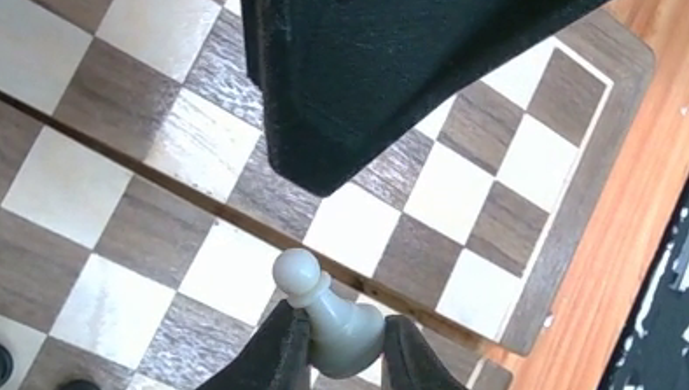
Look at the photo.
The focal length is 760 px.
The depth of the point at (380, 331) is 13.4 centimeters.
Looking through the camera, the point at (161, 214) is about 24.8 centimeters away.
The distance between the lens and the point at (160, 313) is 25.1 centimeters.
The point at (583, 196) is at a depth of 31.6 centimeters.
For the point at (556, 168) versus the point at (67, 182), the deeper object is the point at (556, 168).
